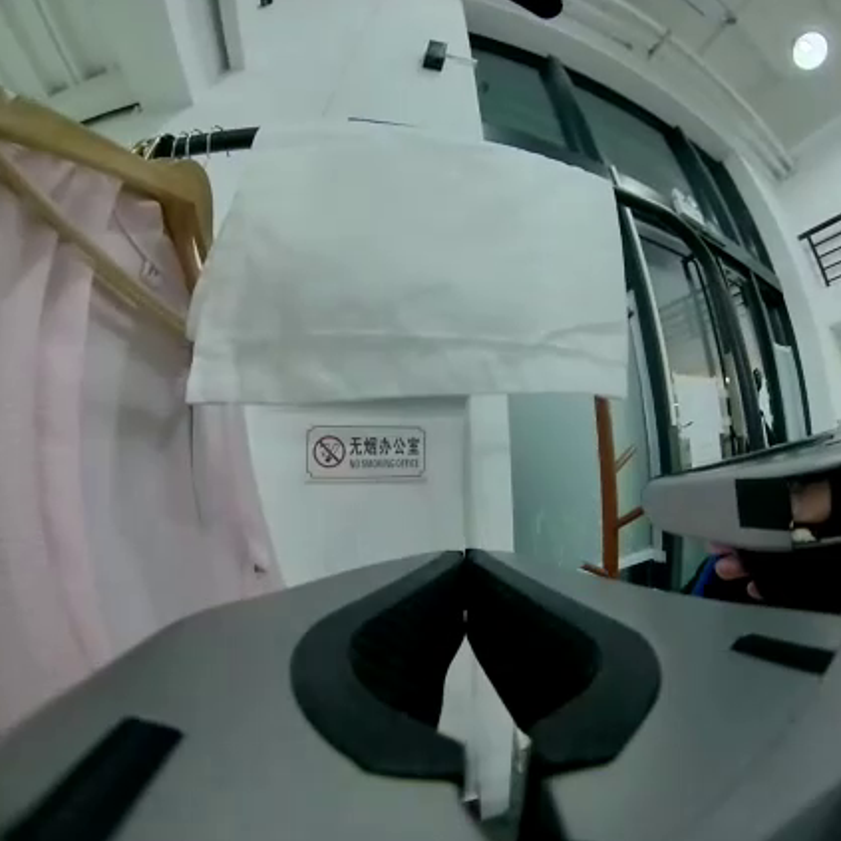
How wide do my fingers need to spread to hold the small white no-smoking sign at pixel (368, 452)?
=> The small white no-smoking sign at pixel (368, 452) has a width of 11.2 cm.
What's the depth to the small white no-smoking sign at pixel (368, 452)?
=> As far as I can tell, the small white no-smoking sign at pixel (368, 452) is 60.7 cm from the camera.
